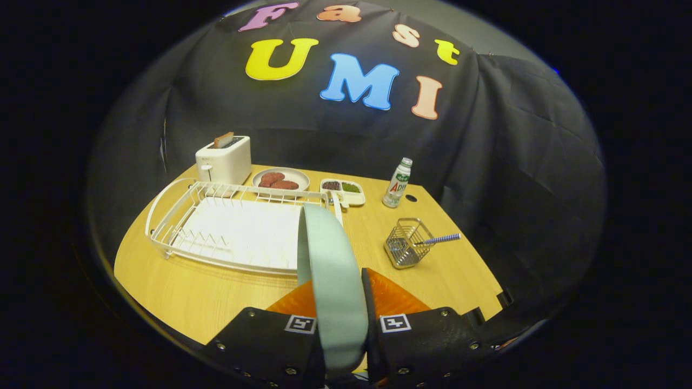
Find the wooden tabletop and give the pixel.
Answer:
(183, 295)

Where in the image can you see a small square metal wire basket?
[405, 249]

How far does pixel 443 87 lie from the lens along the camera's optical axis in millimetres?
707

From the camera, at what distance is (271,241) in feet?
1.225

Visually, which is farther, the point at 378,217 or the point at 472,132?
the point at 472,132

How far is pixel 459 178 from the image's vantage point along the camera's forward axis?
0.932 m

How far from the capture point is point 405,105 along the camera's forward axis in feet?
2.517

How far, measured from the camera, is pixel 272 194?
474 millimetres

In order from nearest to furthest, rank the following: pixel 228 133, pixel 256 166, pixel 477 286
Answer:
pixel 477 286, pixel 228 133, pixel 256 166

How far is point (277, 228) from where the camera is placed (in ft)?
1.356

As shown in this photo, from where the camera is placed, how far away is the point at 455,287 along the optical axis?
1.108ft

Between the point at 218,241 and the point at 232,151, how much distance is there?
0.302 meters

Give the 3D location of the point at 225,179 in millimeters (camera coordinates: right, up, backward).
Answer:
(-373, 75, -428)

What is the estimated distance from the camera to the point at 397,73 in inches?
25.49

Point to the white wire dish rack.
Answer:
(227, 229)

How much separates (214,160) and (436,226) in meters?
0.764

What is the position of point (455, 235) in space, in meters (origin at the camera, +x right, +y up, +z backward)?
(0.204, -0.077, -0.296)

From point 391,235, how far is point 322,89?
0.748 meters

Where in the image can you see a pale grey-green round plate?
(330, 270)

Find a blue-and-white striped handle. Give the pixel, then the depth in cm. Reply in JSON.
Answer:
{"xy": [439, 239], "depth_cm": 32.7}

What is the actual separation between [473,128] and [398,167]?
0.730 m

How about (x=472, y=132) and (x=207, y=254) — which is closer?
(x=207, y=254)
